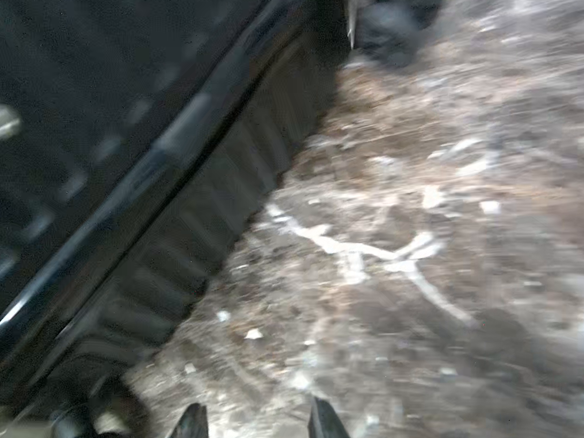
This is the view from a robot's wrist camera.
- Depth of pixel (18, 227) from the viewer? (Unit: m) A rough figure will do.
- 0.11m.
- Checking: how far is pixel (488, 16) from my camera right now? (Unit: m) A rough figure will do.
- 0.29m.
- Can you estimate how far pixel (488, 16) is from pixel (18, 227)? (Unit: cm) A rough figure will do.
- 36cm.
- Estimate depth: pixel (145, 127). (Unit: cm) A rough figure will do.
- 14cm.
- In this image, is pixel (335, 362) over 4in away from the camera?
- Yes.
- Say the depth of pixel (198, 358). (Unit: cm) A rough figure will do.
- 21cm.
